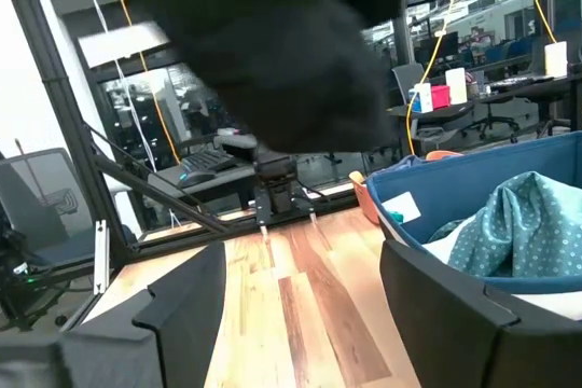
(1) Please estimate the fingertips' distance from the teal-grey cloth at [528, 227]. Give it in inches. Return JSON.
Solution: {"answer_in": 10.9}
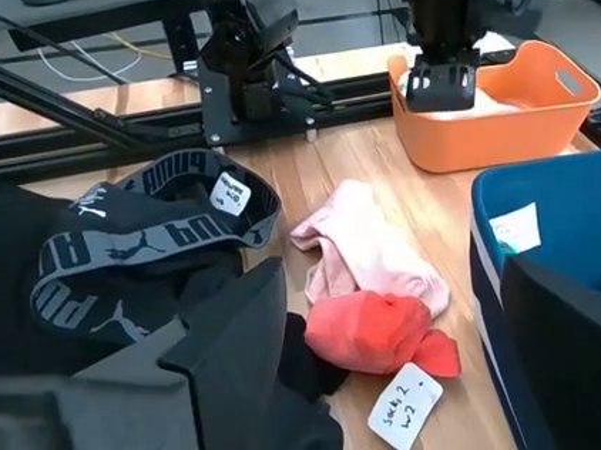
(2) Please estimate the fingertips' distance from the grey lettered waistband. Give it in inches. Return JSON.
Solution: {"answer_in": 9.3}
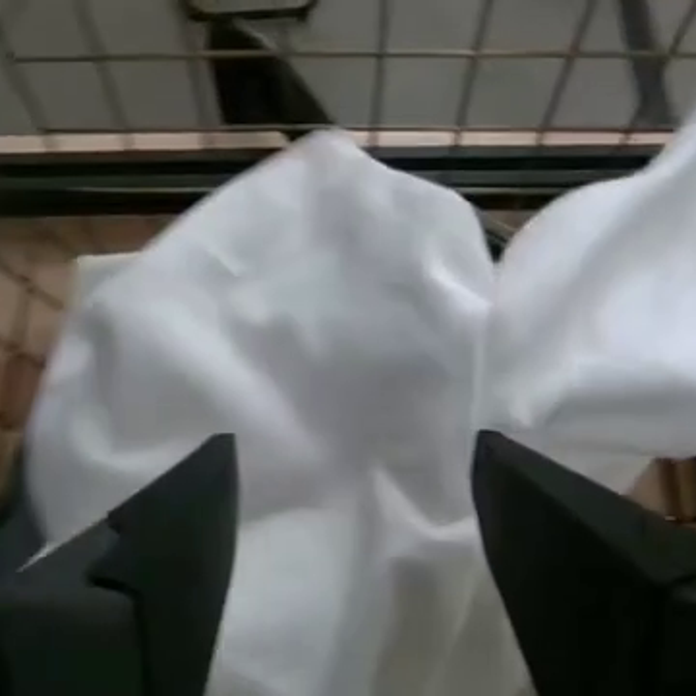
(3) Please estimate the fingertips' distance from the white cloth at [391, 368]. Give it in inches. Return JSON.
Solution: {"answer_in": 1.5}
